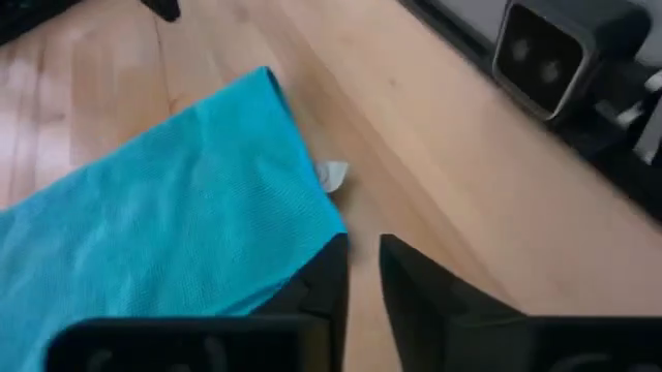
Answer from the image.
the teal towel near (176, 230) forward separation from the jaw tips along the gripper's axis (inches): 3
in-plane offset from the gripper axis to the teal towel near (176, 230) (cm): left 10 / down 3
